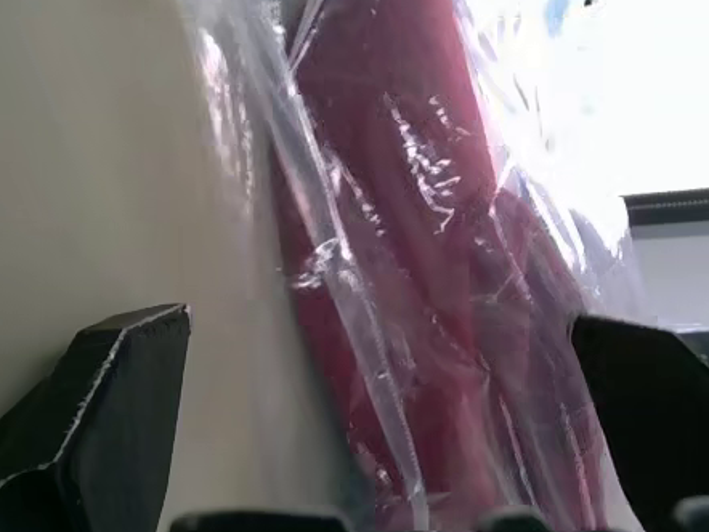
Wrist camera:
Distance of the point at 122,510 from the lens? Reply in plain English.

I'd estimate 7.0 cm.

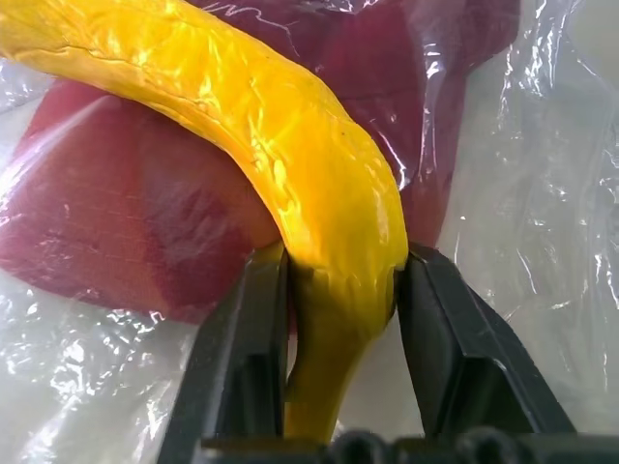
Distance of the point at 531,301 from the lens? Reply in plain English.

I'd estimate 11.3 cm.

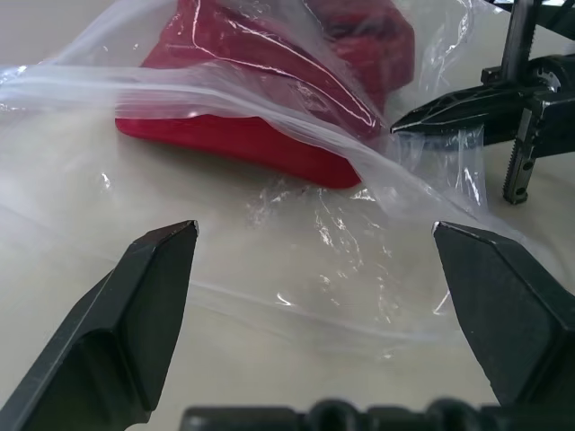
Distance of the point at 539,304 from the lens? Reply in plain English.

I'd estimate 6.2 cm.

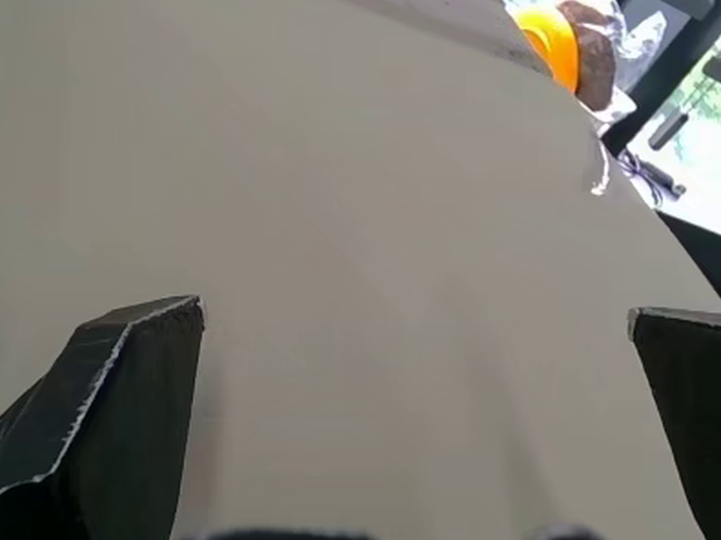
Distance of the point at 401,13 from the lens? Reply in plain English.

I'd estimate 35.5 cm.

